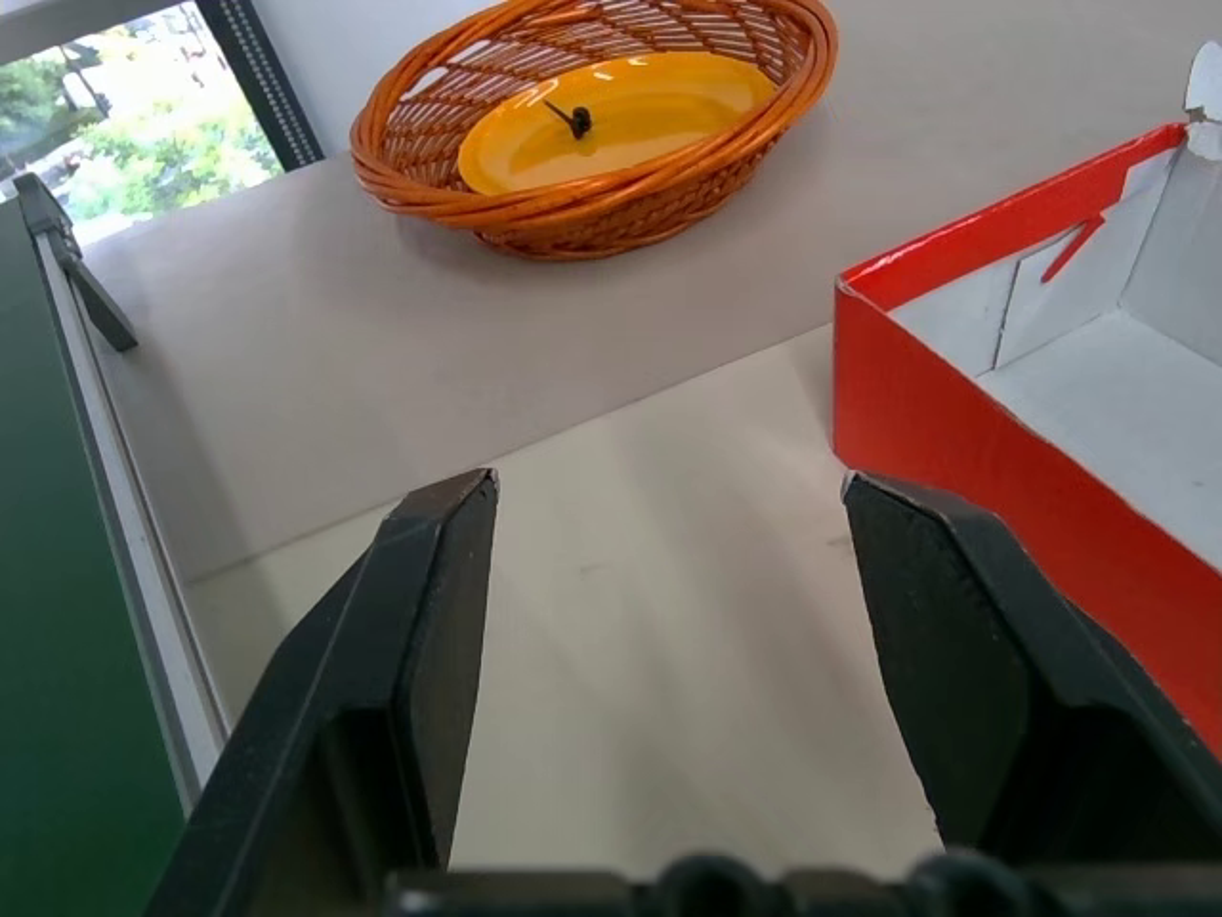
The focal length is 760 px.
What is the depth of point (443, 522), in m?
0.08
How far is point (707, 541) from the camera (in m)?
0.27
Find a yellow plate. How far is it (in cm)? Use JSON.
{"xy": [655, 104], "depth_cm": 46.4}
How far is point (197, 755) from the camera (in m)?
0.17
